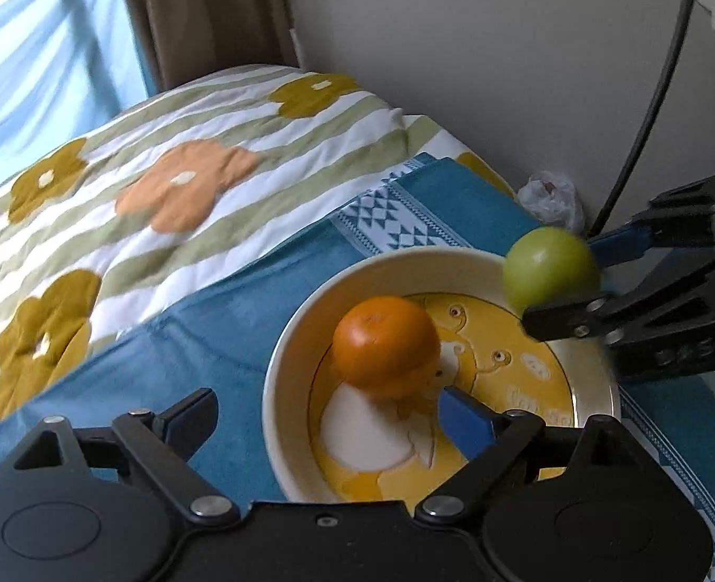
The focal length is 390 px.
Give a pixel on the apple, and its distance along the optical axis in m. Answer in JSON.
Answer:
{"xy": [548, 267], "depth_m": 0.176}

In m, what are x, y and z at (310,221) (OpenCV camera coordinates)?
(-0.070, -0.107, 0.593)

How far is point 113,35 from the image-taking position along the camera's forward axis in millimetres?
940

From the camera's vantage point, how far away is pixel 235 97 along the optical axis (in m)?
0.899

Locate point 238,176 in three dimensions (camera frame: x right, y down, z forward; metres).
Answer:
(-0.218, -0.214, 0.688)

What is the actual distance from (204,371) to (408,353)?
135 mm

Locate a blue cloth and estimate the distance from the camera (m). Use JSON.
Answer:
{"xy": [208, 328], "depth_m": 0.261}

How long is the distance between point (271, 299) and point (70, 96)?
1.337m

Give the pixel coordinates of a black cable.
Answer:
[651,113]

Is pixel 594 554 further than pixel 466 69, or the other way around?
pixel 466 69

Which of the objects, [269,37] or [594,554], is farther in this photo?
[269,37]

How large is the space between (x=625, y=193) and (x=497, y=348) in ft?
2.143

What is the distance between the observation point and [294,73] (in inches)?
39.44

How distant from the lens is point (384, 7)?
82.3 cm

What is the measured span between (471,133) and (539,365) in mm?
813

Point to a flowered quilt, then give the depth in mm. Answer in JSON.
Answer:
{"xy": [150, 191], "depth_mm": 667}

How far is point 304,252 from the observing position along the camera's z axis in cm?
30.5

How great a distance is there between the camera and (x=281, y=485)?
165mm

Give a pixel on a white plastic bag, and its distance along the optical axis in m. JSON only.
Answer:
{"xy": [548, 197], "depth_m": 0.751}

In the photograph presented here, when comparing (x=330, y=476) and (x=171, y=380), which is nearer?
(x=330, y=476)

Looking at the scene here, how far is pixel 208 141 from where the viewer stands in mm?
770

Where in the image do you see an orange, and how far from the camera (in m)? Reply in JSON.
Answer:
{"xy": [384, 344], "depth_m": 0.196}

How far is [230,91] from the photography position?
3.015 ft
